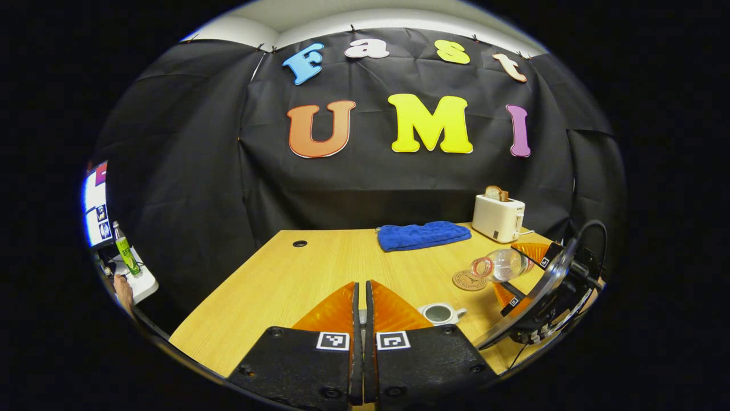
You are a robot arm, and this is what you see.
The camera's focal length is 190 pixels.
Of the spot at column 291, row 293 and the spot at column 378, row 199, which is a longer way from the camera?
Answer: The spot at column 378, row 199 sits farther back.
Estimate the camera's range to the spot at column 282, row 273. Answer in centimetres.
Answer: Looks like 40.3 centimeters.
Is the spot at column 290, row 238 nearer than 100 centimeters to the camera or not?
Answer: yes
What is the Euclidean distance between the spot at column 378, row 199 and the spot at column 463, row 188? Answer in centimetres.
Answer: That's roughly 35.1 centimeters.
